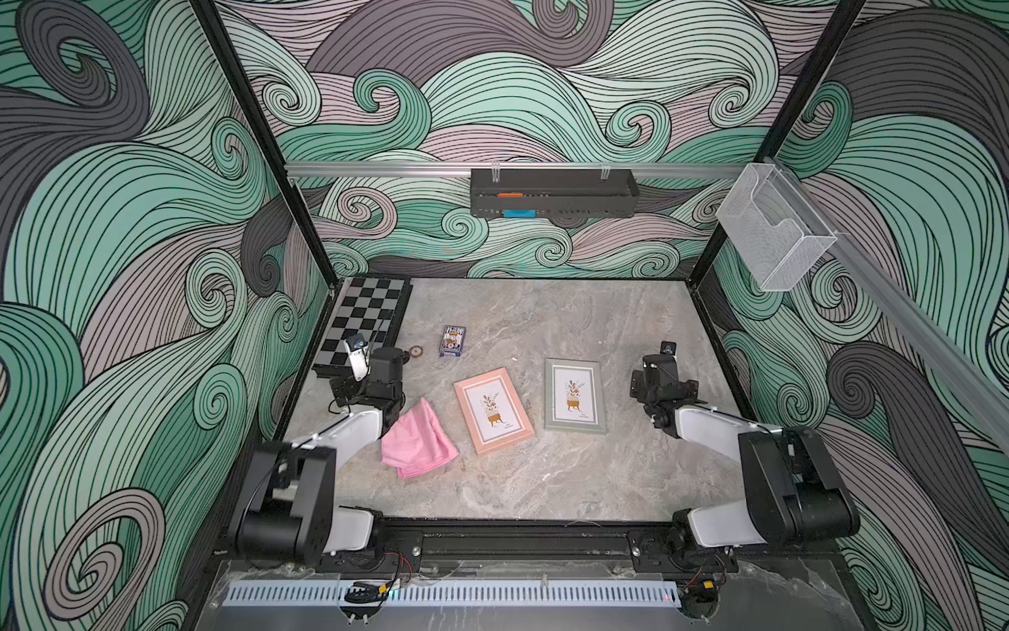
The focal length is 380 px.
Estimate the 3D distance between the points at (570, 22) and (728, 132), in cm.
45.3
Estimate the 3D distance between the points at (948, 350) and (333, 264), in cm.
138.5
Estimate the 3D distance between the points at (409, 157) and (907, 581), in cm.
126.3
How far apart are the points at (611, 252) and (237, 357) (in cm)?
104.1
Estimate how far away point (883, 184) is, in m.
0.67
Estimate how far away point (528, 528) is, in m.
0.78
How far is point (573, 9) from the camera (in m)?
0.74
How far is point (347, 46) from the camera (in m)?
0.78
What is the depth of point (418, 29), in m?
0.76
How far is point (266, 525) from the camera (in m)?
0.43
